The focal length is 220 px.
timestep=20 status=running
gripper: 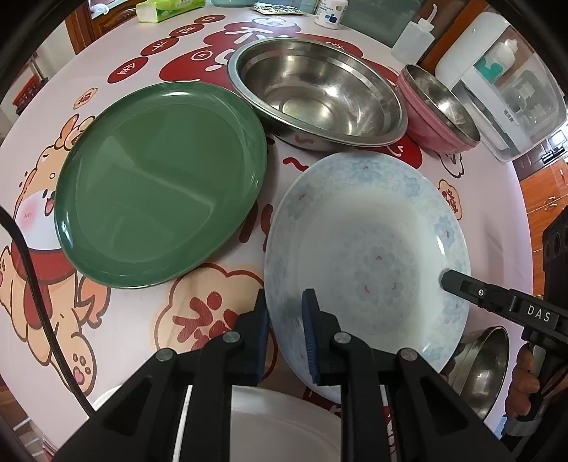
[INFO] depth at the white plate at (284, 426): 11.3cm
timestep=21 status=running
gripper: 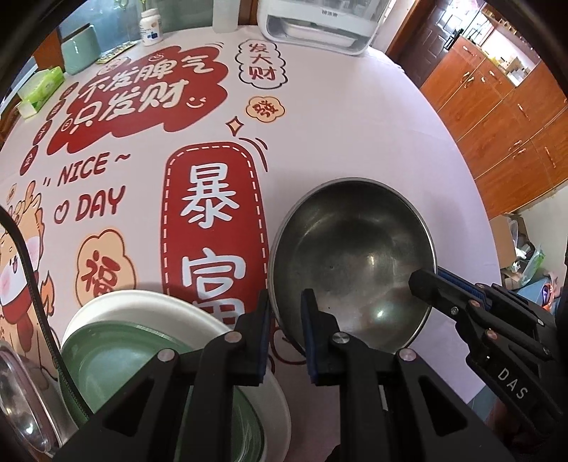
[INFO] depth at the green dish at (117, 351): 10.7cm
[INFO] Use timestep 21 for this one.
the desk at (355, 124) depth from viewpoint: 26.5cm
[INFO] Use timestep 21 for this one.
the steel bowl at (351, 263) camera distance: 14.1cm
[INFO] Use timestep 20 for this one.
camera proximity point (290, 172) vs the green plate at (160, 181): The green plate at (160, 181)
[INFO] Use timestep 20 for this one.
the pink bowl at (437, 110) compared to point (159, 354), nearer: Point (159, 354)
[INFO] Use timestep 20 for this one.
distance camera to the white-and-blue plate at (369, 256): 15.0cm
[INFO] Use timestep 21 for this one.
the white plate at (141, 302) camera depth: 13.8cm
